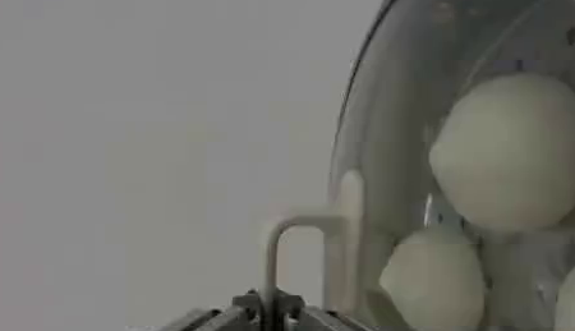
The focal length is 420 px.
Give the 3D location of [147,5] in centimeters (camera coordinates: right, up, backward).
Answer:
(-15.3, 17.4, -45.6)

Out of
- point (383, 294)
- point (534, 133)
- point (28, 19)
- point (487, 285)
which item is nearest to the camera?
point (534, 133)

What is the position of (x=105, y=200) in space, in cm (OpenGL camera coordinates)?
(-20.7, -3.9, -45.9)

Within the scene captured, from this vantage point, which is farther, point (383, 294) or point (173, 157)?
point (173, 157)

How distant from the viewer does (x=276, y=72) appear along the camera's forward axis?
47.9 cm

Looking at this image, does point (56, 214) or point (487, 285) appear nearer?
point (487, 285)

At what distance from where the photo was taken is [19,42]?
0.439 metres

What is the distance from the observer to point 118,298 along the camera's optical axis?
46.2 cm

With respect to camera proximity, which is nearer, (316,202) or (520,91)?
(520,91)

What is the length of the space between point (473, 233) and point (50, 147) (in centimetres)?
42.3

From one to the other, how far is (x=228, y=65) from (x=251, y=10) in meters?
0.064

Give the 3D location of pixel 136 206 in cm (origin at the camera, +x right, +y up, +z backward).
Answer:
(-17.3, -4.6, -46.3)

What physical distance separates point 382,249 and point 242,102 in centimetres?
24.2

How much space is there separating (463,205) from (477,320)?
0.086 meters

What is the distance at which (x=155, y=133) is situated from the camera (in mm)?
464

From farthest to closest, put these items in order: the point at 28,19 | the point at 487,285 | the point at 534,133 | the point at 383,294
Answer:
the point at 28,19 → the point at 383,294 → the point at 487,285 → the point at 534,133

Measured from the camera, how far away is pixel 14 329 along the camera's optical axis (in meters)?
0.448

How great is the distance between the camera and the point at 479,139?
0.193 meters

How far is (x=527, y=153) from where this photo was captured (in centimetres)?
18.3

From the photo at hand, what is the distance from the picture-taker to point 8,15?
436mm

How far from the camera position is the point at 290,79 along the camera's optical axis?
0.482 metres

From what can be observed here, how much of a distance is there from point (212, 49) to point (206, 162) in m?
0.126
